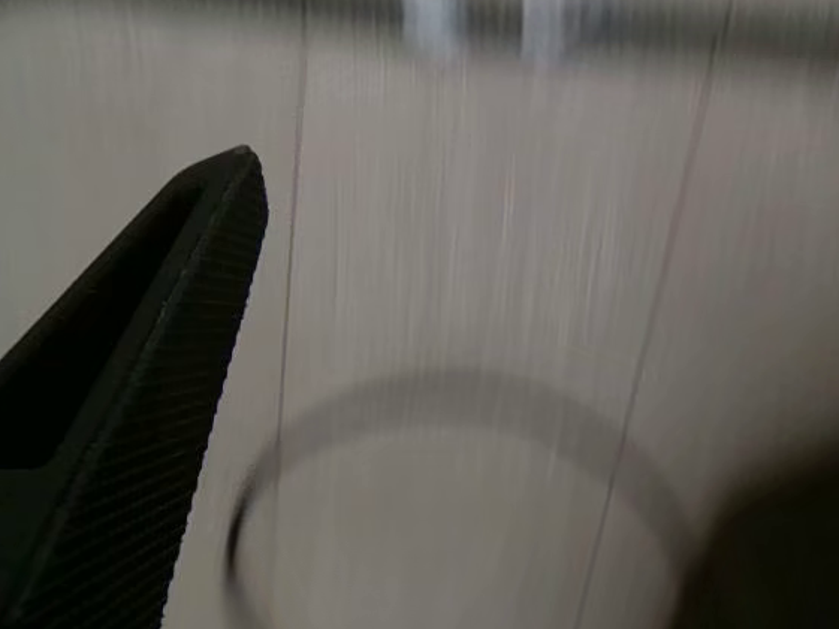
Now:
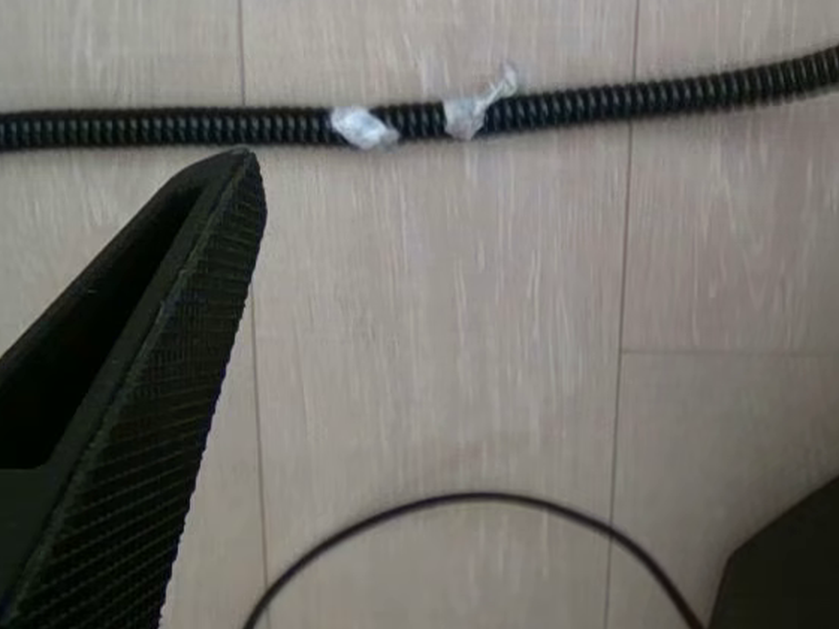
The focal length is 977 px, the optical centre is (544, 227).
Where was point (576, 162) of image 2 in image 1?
[651, 82]
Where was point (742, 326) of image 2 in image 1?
[791, 271]
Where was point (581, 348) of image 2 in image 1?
[623, 268]
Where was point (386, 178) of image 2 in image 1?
[451, 70]
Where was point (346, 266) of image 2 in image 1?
[397, 152]
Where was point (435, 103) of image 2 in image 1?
[513, 2]
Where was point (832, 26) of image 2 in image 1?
out of view
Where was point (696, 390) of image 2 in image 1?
[732, 325]
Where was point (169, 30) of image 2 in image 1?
out of view
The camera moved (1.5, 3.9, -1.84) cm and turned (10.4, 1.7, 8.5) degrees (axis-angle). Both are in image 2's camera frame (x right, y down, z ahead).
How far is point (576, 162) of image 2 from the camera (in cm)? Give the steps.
Same point in image 1: (651, 82)
Lens distortion: small
Without the rotation = (651, 82) rotated by (-10.4, -1.7, -8.5) degrees = (611, 248)
Shift in y = 248 - 162 = 86 px
Pixels from centre = 248 - 227 = 21 px
Depth = (focal length * move down - pixels from centre * move ahead) / shift = (977 * 3.9 - 21 * (-1.84)) / 86 = (3810.3 - (-38.64)) / 86 = 3848.94 / 86 = 44.8 cm
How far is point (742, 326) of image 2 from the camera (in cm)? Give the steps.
Same point in image 1: (791, 271)
Lens distortion: small
Without the rotation = (791, 271) rotated by (-10.4, -1.7, -8.5) degrees = (782, 415)
Shift in y = 415 - 326 = 89 px
Pixels from centre = 415 - 227 = 188 px
Depth = (focal length * move down - pixels from centre * move ahead) / shift = (977 * 3.9 - 188 * (-1.84)) / 89 = (3810.3 - (-345.92)) / 89 = 4156.22 / 89 = 46.7 cm
